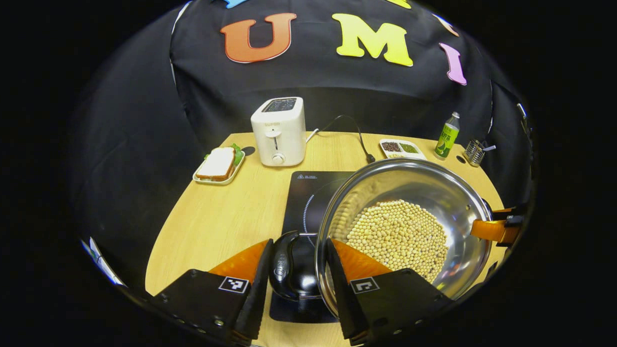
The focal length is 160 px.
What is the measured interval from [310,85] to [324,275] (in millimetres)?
630

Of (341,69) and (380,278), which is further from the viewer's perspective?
(341,69)

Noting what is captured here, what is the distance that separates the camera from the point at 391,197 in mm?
217

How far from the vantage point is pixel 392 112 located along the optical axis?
583 millimetres

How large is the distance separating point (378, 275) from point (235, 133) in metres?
0.693

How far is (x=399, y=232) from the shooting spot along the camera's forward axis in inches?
7.11

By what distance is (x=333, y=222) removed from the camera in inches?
6.23

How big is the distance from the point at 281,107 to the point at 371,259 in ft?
1.368

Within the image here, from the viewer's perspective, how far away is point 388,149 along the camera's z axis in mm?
475

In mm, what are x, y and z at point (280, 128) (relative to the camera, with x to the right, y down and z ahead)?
(-62, -112, 337)

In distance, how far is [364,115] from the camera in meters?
0.605

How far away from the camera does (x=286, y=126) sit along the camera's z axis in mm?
335

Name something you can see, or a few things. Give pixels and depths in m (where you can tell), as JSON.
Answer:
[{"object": "white toaster", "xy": [279, 131], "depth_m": 0.341}, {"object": "small tray", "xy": [223, 182], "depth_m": 0.363}, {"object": "pot", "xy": [403, 226], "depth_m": 0.187}, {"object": "cooktop", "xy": [306, 201], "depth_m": 0.283}, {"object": "black cord", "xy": [370, 158]}]

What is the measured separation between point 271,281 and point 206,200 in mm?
325

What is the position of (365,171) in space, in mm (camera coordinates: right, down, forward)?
(70, -2, 189)

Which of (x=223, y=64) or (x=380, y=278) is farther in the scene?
(x=223, y=64)

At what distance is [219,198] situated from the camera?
337 mm

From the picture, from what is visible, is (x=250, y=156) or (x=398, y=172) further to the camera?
(x=250, y=156)
